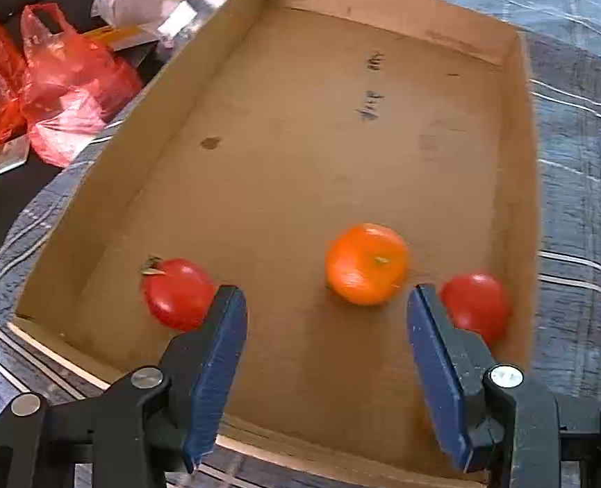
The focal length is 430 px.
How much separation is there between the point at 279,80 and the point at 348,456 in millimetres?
223

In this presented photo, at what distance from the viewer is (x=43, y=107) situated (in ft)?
1.934

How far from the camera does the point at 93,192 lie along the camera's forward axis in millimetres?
190

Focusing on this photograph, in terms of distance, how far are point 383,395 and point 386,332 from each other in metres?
0.030

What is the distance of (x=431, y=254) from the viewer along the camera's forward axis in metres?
0.210

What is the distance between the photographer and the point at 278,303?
0.197m

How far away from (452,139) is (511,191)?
0.050 m

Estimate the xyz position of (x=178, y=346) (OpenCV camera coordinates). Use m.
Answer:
(-0.028, 0.024, 0.093)

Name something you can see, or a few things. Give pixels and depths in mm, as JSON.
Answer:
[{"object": "cardboard tray", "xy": [520, 174], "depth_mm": 214}]

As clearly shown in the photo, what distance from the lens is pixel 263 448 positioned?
13.4cm

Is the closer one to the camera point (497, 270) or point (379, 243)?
point (379, 243)

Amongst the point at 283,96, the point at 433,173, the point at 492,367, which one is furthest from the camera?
the point at 283,96

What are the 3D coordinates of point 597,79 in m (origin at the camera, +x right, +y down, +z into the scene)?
(0.251, -0.131, 0.277)

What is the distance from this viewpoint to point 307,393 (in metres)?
0.179

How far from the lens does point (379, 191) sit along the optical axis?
22.6cm

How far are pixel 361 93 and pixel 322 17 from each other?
9.0 cm

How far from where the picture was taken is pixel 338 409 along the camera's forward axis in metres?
0.176

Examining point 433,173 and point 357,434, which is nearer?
point 357,434
